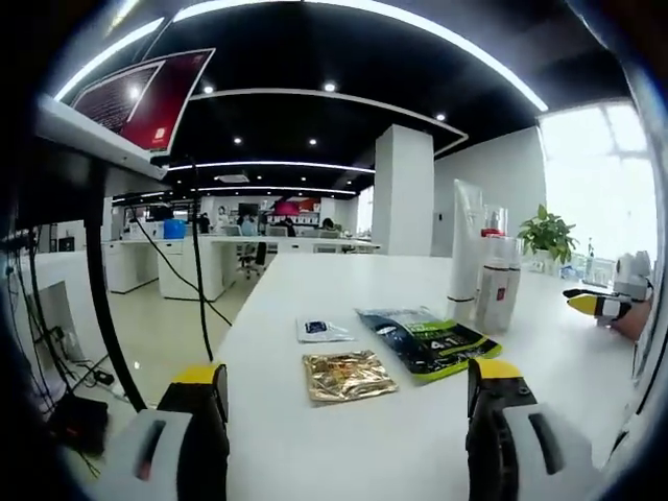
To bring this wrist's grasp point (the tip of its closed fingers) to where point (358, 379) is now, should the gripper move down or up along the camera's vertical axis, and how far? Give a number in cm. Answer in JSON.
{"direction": "down", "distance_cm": 3.8}

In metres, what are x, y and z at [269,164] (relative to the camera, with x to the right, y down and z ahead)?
(-1.664, -2.217, 4.378)

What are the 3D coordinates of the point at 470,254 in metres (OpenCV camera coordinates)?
(0.157, -0.012, 0.243)

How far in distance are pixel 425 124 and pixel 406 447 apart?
362.9 cm

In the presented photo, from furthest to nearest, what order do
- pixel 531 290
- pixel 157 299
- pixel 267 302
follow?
pixel 157 299 > pixel 531 290 > pixel 267 302

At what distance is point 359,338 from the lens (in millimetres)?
224

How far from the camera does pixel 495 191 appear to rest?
236.3cm

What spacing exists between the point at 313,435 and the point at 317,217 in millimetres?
4785

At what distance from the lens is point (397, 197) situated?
2738 mm

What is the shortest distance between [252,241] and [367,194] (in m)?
3.00

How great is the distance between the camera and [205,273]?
6.979 ft

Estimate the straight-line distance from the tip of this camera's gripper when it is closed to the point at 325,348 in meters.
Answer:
0.08

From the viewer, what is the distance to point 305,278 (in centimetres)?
51.7

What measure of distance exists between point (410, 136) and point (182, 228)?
10.857 ft

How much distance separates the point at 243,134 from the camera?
10.374ft

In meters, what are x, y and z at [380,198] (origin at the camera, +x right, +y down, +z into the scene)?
(0.526, -0.935, 3.068)

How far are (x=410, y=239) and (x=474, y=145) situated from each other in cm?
193.0

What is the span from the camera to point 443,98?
6.483 ft

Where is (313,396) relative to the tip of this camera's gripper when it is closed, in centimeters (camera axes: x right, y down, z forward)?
(-1.8, 3.9, 0.5)

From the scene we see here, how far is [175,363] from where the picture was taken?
39.65 inches

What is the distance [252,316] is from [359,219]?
4.58m

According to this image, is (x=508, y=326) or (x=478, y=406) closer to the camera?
(x=478, y=406)

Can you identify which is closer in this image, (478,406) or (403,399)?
(478,406)

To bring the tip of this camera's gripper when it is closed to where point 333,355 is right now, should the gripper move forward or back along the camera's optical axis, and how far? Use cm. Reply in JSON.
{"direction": "forward", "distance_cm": 6.1}

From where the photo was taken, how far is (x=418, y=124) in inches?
108.26

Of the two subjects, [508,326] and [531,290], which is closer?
[508,326]

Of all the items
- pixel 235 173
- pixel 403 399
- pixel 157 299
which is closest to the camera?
pixel 403 399
